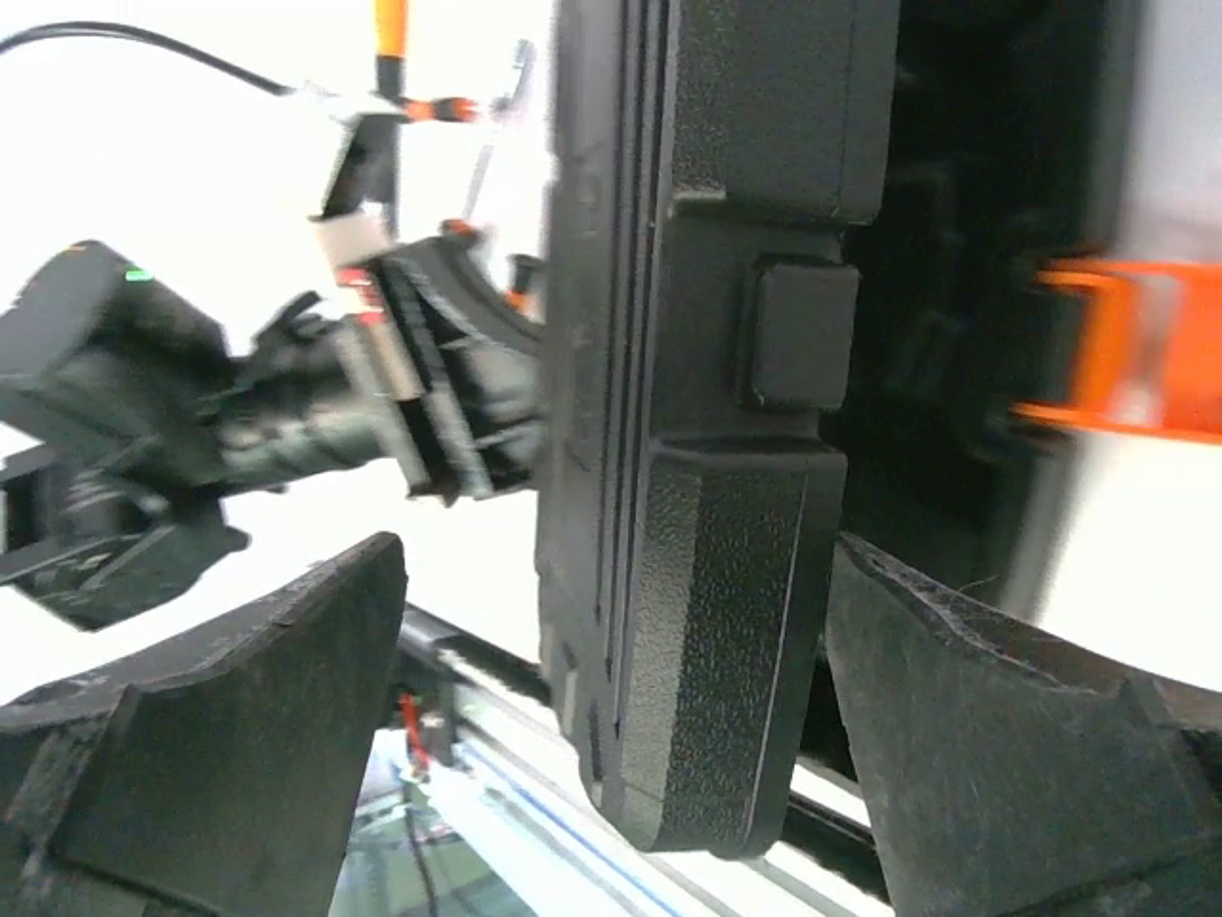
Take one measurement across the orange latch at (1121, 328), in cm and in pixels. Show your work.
Real size ≈ 3.7 cm
Edges: (1117, 432), (1124, 260)
Apparent size = √((1124 − 1117)² + (432 − 260)²) = 172 px
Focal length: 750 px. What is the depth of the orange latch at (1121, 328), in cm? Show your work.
Distance = focal length × real size / apparent size = 750 × 3.7 / 172 = 16.1 cm
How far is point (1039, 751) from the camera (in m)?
0.072
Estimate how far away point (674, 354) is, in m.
0.130
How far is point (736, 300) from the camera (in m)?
0.129
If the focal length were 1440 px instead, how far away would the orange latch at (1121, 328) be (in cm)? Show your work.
Distance = focal length × real size / apparent size = 1440 × 3.7 / 172 = 31.0 cm
